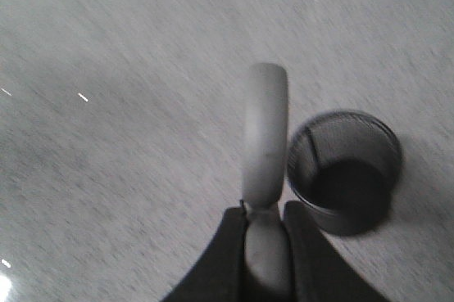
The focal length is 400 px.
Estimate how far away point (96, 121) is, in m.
0.510
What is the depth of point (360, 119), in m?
0.327
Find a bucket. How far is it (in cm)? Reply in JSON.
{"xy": [344, 173], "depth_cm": 40.0}
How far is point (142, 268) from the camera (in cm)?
40.6
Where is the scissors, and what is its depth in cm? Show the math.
Pixel: (266, 132)
Endpoints: (262, 206), (269, 63)
Size in pixels = √((269 - 262)² + (206 - 63)²) = 143 px
Real size ≈ 3.6 cm
Distance = focal length × real size / size in pixels = 400 × 3.6 / 143 = 10.1 cm
